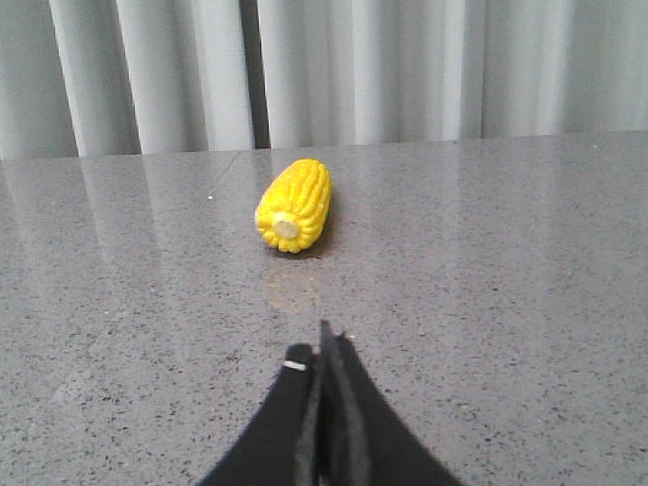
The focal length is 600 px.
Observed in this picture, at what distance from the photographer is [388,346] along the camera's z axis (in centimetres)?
32.9

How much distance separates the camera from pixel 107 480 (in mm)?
249

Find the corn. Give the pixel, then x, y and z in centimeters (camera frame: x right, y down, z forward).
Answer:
(292, 205), at (-2.3, -2.7, 43.3)

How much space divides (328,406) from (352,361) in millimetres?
16

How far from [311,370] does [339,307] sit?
27.3cm

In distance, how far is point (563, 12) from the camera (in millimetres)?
704

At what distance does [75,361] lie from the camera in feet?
1.087

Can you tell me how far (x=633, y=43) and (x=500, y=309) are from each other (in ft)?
1.750

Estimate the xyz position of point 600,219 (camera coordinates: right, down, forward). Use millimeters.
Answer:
(218, -19, 483)

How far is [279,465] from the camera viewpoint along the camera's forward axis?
0.074m

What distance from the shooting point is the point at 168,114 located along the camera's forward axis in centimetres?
79.0

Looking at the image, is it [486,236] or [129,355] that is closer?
[129,355]

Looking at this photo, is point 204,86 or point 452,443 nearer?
point 452,443

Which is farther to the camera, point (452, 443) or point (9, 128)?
point (9, 128)

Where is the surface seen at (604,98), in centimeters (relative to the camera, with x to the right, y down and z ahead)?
(34.9, -18.0, 75.9)

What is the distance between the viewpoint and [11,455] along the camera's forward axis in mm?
265

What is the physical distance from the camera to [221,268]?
43.6 centimetres

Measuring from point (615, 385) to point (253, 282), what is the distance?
0.223m
